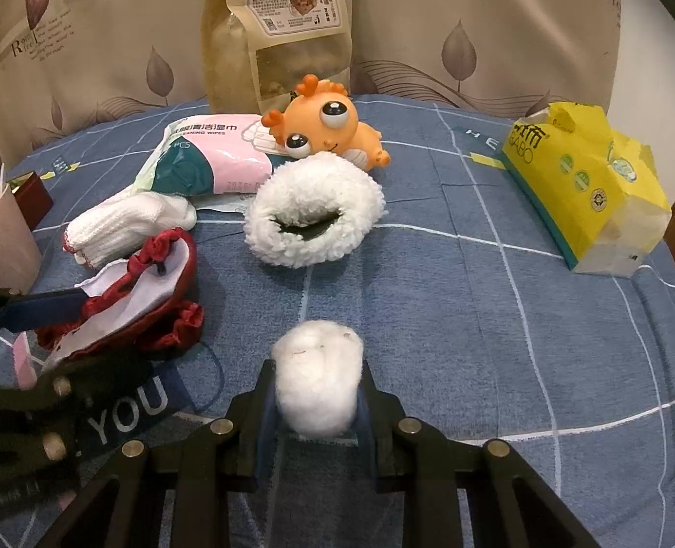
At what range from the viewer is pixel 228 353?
0.127 metres

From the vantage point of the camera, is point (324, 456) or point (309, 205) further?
point (309, 205)

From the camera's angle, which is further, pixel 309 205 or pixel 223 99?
pixel 223 99

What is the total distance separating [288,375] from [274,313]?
0.050 m

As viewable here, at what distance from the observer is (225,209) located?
0.189m

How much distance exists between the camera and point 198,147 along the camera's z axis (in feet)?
0.541

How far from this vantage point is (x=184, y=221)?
16.3 cm

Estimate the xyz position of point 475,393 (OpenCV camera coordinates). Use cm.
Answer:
(6.3, 5.3, 11.8)

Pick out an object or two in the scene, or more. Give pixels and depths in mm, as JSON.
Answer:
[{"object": "blue checked bedspread", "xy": [488, 327], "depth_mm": 140}, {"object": "white cotton ball", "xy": [317, 381], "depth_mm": 94}]

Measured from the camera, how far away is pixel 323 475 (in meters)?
0.094

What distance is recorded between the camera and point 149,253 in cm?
12.5

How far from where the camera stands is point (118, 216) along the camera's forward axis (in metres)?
0.133

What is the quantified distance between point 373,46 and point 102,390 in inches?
17.46

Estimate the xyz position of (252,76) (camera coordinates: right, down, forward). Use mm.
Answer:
(-67, -166, 203)

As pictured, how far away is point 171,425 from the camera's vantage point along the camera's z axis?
10.3cm

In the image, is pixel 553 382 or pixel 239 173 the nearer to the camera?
pixel 553 382

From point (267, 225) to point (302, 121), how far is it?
0.243 ft
